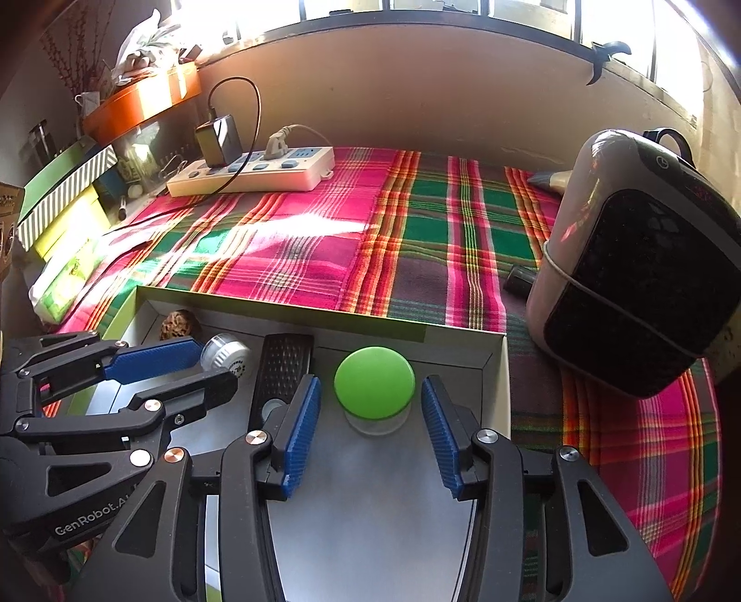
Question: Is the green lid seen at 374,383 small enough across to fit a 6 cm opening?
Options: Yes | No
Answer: Yes

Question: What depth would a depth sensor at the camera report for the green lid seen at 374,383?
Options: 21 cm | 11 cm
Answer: 11 cm

